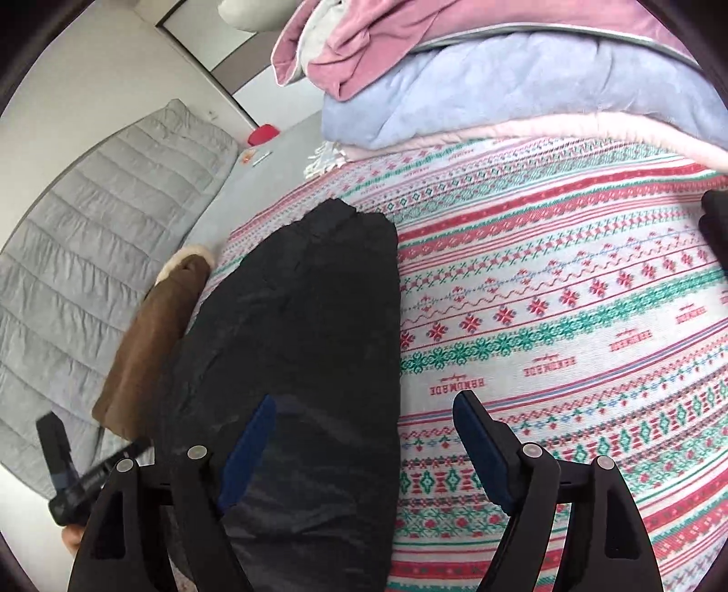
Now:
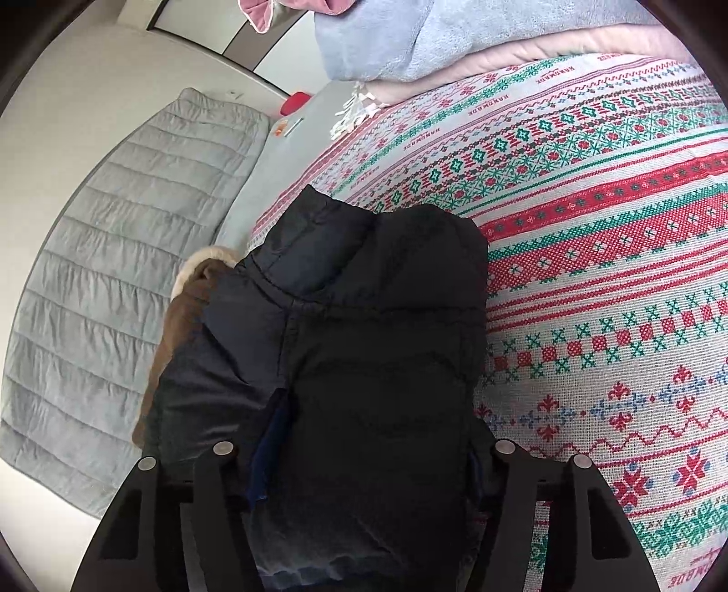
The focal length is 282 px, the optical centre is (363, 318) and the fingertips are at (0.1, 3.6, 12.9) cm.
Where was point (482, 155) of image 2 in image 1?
[405, 201]
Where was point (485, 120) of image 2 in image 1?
[411, 181]
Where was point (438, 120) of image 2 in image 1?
[384, 178]
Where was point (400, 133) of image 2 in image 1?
[359, 183]
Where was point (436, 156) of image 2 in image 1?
[379, 200]
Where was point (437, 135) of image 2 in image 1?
[382, 188]
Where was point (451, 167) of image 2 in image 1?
[387, 207]
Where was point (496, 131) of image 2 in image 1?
[415, 189]
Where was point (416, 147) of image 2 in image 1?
[368, 193]
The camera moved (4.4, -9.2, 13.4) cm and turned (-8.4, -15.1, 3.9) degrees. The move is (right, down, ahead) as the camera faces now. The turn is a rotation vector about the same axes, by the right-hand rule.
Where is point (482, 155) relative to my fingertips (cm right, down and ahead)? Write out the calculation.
In image 1: (405, 201)
Lens distortion: too large to triangulate
Depth ≈ 15.8 cm
Right of the camera ≈ 8.2 cm
Down from the camera ≈ -11.2 cm
Offset = (right, down, depth) - fingertips = (8.2, -11.2, 15.8) - (0.1, 3.6, 12.9) = (8.1, -14.8, 2.9) cm
Between the fingers? no
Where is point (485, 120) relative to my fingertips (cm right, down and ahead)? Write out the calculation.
In image 1: (411, 181)
Lens distortion: too large to triangulate
Depth ≈ 16.3 cm
Right of the camera ≈ 9.4 cm
Down from the camera ≈ -15.3 cm
Offset = (right, down, depth) - fingertips = (9.4, -15.3, 16.3) - (0.1, 3.6, 12.9) = (9.3, -18.9, 3.4) cm
Between the fingers? no
